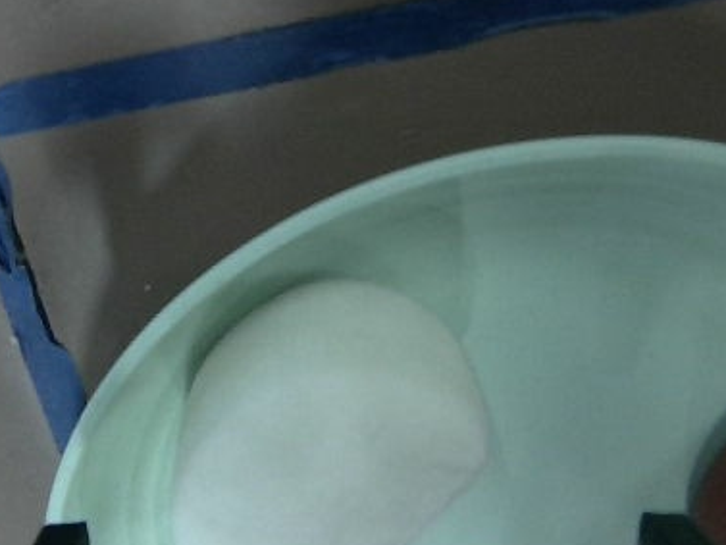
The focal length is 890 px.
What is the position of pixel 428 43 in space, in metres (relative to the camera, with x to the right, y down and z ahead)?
(0.012, -0.040, 0.157)

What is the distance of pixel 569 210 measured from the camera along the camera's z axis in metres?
0.168

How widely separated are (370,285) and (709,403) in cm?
7.8

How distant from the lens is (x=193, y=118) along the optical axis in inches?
6.27

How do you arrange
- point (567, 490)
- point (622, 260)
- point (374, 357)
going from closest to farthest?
point (374, 357) < point (622, 260) < point (567, 490)

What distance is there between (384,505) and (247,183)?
0.205 ft

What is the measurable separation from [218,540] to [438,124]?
0.083 meters

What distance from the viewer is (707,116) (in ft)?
0.554

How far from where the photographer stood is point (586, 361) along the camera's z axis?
0.612ft

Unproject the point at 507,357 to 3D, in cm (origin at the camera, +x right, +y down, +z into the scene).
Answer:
(2.9, 1.7, 18.4)

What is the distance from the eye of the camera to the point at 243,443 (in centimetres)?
14.7

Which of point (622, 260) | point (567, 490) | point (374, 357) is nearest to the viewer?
point (374, 357)

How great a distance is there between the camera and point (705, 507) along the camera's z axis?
19.3cm

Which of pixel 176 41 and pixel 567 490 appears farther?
pixel 567 490

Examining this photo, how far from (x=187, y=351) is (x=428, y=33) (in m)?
0.072

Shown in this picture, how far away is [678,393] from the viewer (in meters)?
0.192

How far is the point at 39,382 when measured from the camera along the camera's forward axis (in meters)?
0.183

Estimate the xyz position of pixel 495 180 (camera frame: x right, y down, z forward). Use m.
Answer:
(0.024, -0.017, 0.162)

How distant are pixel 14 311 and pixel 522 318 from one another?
0.101 metres

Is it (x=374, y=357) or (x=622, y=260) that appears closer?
(x=374, y=357)

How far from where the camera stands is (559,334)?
0.183m

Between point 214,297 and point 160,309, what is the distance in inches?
0.89

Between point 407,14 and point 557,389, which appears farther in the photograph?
point 557,389
